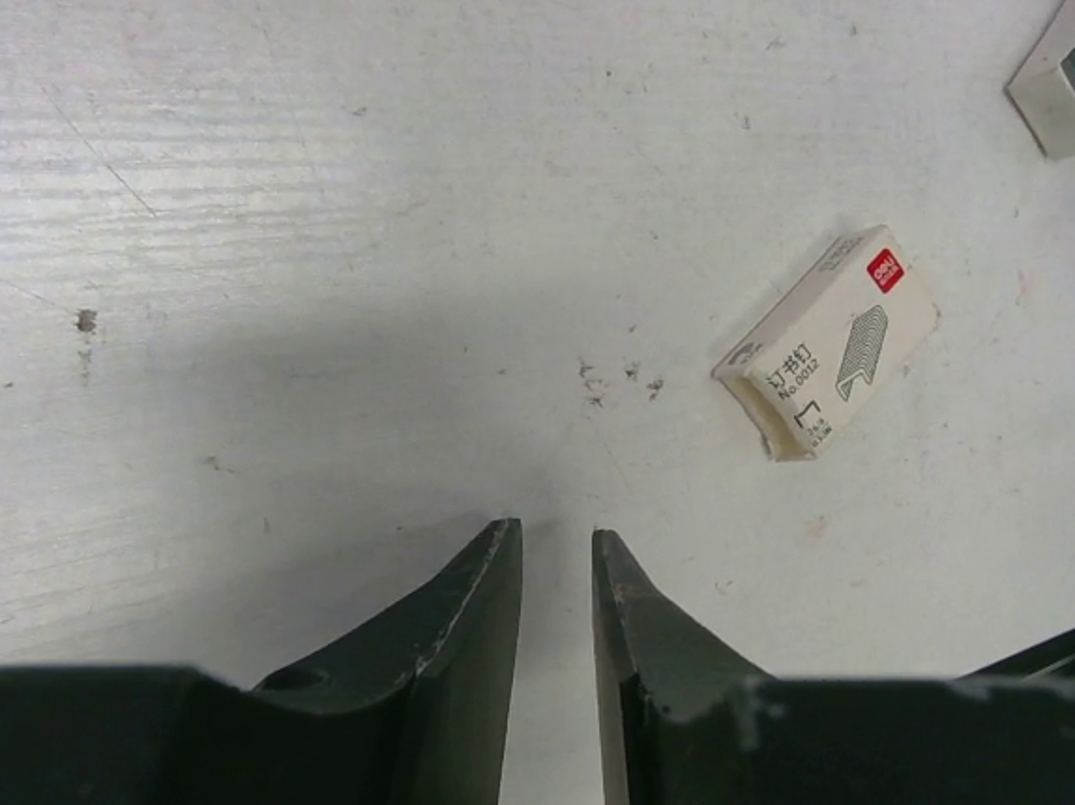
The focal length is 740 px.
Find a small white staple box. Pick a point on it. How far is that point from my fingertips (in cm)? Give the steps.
Where the fingertips would meet: pixel (553, 542), depth ≈ 14.9 cm
Small white staple box: pixel (841, 332), depth ≈ 17.3 cm
Forward = object depth − fingertip depth = 17.3 − 14.9 = 2.4 cm
Right of the fingertips ≈ 6.7 cm
Down from the fingertips ≈ -4.7 cm
Straight-line distance = √(forward² + right² + down²) = √(2.4² + 6.7² + (-4.7)²) = 8.5 cm
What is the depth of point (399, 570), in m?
0.157
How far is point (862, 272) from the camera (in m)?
0.173
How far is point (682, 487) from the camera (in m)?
0.183
